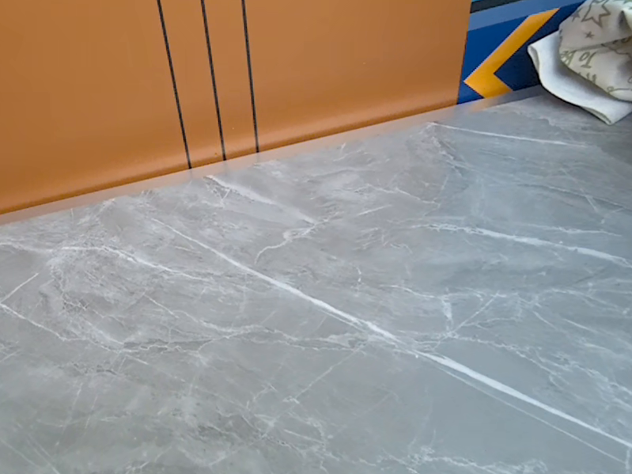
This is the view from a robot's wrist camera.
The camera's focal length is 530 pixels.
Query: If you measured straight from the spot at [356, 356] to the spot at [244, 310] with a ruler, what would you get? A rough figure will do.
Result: 8 centimeters
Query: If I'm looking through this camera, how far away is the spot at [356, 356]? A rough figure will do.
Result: 37 centimeters
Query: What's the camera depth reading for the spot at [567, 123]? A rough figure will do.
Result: 55 centimeters
